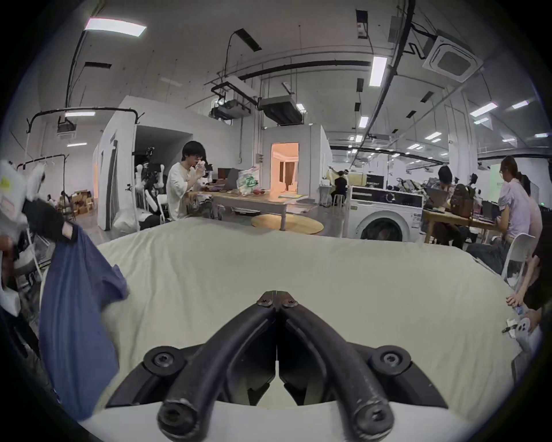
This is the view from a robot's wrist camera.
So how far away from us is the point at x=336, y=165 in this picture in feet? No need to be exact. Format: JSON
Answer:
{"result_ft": 23}
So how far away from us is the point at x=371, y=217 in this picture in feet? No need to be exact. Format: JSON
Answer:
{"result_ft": 3}
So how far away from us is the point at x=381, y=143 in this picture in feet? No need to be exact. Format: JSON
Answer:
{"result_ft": 20}
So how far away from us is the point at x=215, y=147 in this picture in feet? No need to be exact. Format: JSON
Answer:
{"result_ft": 16}
